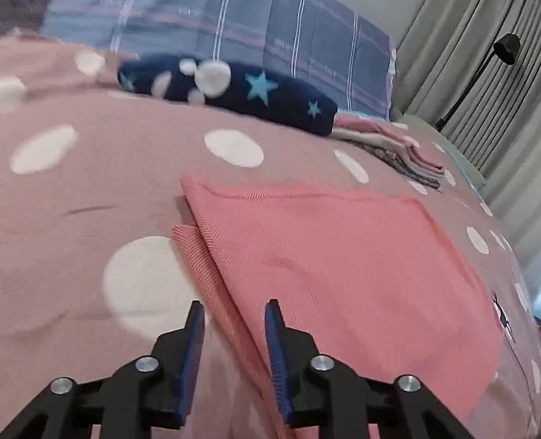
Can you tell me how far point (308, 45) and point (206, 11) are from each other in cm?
42.3

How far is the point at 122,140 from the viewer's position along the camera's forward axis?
237mm

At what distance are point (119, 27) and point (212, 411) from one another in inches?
35.61

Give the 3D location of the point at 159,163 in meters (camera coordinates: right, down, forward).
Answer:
(-0.095, -0.050, 0.234)

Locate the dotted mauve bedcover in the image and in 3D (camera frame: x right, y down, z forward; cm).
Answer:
(28, 235), at (-15.3, 0.8, 13.6)

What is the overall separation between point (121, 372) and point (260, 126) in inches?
14.16

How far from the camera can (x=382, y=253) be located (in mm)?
269

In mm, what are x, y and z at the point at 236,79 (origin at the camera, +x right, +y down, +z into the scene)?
(-51, -229, 429)

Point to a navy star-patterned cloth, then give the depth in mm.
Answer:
(240, 90), 432 mm

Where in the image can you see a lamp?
(504, 47)

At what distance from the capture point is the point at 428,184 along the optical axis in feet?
1.939

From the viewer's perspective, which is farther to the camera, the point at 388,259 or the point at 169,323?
the point at 388,259

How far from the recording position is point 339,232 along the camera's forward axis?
0.261m

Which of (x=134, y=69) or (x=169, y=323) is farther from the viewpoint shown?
(x=134, y=69)

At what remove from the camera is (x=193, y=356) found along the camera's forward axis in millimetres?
86

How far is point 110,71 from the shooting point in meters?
0.405

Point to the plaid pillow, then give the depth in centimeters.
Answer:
[216,14], 76.1 centimeters

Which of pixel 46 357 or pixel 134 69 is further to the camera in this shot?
pixel 134 69

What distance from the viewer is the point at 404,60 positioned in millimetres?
1482

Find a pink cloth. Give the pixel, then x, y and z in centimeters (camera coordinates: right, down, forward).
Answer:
(334, 268), at (5.0, 3.7, 21.7)

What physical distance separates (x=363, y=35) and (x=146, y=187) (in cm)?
138.6

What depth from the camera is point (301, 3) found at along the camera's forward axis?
91.8 cm
